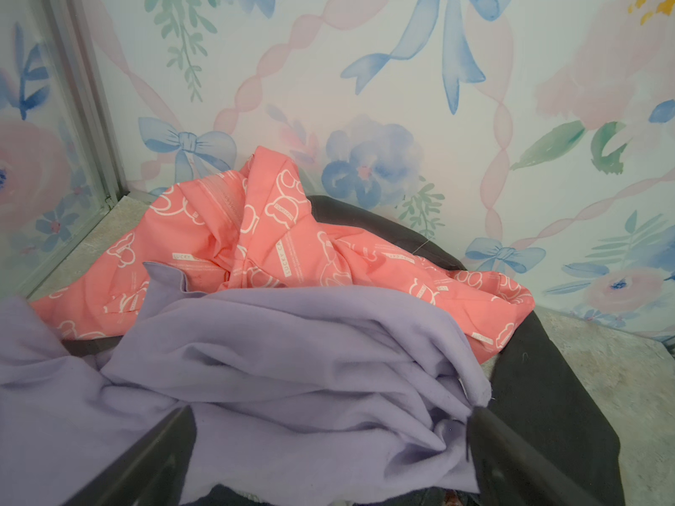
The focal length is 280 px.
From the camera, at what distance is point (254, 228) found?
0.24 meters

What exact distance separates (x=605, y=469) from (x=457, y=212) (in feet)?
1.25

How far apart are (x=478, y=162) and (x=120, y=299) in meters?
0.48

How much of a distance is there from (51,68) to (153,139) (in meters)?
0.12

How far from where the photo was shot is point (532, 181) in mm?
441

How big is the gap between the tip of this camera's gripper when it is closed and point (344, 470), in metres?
0.12

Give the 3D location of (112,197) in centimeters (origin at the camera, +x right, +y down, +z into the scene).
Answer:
(-36.9, -8.4, 45.7)

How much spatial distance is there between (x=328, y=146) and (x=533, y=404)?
1.526 feet

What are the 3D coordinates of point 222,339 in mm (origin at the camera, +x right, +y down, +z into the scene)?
(-78, 55, 189)

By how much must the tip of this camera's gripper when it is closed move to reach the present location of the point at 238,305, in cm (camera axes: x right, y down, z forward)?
(-6.6, -1.9, 10.2)

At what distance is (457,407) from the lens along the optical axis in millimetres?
269

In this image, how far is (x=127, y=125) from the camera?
41.0cm

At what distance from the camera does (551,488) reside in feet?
0.20

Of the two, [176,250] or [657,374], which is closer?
[176,250]

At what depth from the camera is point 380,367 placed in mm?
220

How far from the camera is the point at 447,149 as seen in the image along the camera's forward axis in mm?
416

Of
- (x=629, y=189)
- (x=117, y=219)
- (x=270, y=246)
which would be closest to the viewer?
(x=270, y=246)

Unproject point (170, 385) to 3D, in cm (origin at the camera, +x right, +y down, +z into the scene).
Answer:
(-11.7, 8.7, 19.3)

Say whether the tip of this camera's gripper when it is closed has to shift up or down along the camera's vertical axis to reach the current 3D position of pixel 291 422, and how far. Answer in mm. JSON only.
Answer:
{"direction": "down", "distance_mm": 56}

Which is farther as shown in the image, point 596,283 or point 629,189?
point 596,283

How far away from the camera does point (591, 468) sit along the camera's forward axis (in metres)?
0.38

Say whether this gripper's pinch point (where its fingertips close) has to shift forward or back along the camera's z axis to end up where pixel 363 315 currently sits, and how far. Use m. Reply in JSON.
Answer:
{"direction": "forward", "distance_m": 0.114}

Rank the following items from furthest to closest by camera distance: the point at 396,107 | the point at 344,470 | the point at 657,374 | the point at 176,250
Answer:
1. the point at 657,374
2. the point at 396,107
3. the point at 176,250
4. the point at 344,470

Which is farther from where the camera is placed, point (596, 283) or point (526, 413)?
point (596, 283)

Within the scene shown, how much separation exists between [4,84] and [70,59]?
7.1 cm

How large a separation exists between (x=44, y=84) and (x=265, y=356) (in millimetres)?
419

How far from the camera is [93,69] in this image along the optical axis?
14.00 inches
